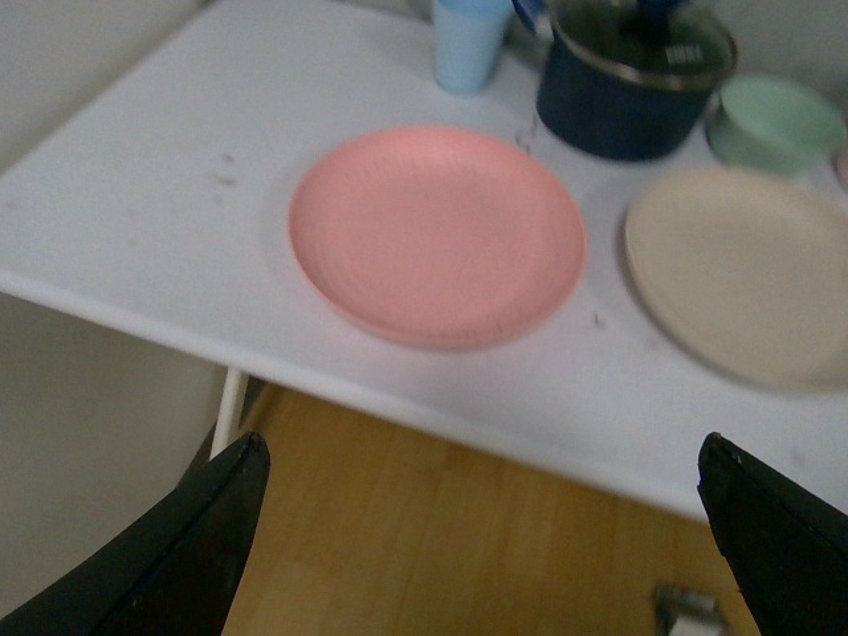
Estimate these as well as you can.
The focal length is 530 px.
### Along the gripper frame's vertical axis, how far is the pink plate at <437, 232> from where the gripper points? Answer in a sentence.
The gripper should go 8 cm down.

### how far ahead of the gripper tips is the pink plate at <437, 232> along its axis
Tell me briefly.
The pink plate at <437, 232>: 34 cm.

